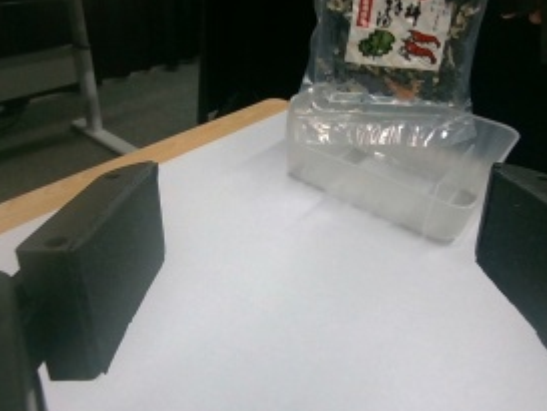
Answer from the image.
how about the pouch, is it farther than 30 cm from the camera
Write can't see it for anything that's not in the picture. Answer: yes
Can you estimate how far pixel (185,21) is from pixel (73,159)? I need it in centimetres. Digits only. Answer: 131.8
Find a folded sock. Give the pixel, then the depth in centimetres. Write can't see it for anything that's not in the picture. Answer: can't see it
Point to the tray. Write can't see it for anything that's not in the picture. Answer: (403,167)
